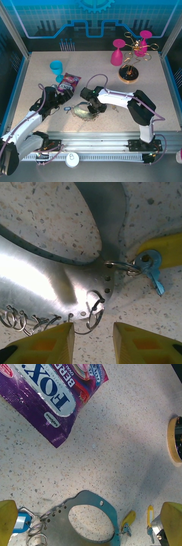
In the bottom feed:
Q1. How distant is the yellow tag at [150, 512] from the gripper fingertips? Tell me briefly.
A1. About 0.318 m straight-line.

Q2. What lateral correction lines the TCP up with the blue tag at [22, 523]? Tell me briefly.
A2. Just about 0.075 m left.

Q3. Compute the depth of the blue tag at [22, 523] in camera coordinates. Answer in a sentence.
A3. The camera is 0.167 m from the blue tag at [22, 523].

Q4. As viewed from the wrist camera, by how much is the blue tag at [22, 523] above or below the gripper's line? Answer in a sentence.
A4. Shift 0.072 m down to line up.

